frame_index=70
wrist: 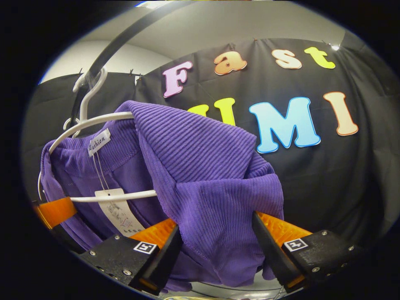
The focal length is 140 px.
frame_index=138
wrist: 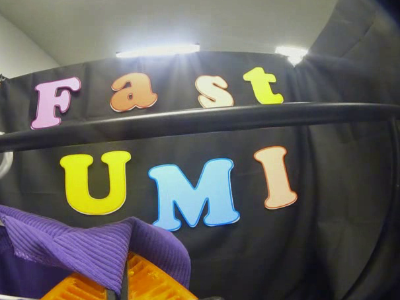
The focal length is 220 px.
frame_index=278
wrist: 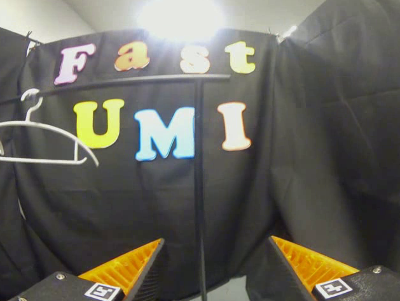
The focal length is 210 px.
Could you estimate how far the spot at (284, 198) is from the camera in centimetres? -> 97.0 centimetres.
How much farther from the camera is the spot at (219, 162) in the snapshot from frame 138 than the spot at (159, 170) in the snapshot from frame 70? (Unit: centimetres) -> 76.0 centimetres.
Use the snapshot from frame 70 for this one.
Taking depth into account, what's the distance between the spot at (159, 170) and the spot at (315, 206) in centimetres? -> 98.2 centimetres.
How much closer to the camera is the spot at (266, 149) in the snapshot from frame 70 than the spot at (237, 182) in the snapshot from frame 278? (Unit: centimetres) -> 47.9 centimetres.
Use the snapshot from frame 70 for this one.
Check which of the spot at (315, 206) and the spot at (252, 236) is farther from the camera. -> The spot at (315, 206).
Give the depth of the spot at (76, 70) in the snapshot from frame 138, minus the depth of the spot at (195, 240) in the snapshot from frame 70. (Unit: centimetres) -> 81.7 centimetres.
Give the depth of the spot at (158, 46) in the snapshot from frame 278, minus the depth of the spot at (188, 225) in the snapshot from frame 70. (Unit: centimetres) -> 102.6 centimetres.
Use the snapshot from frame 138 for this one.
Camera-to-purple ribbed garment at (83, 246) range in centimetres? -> 9.5 centimetres.
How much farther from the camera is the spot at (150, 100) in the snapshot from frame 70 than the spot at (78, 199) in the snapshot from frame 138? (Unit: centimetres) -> 40.4 centimetres.
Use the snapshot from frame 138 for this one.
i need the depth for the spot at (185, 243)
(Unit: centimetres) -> 74.6 centimetres.
